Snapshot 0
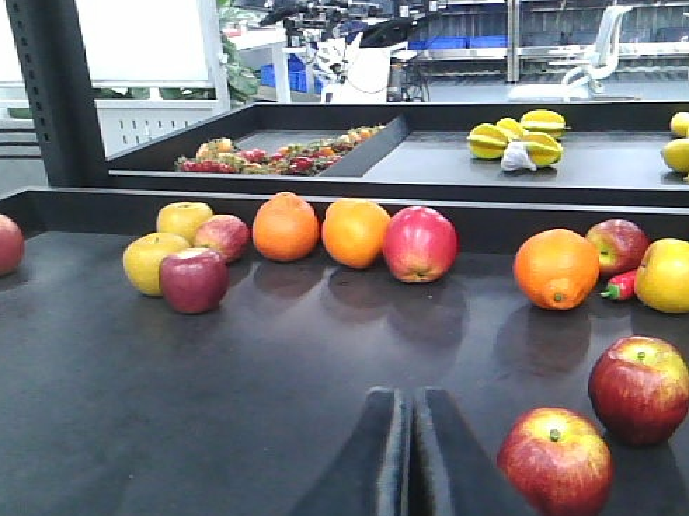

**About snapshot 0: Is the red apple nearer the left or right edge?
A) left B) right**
B

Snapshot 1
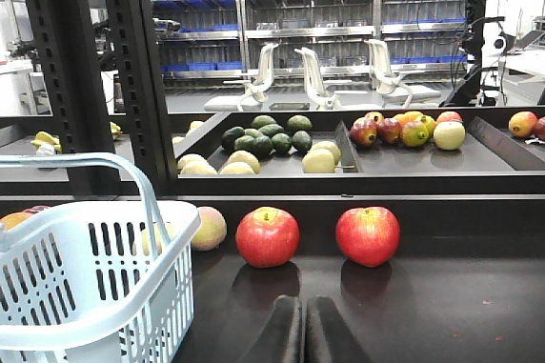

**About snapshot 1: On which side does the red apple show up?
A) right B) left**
A

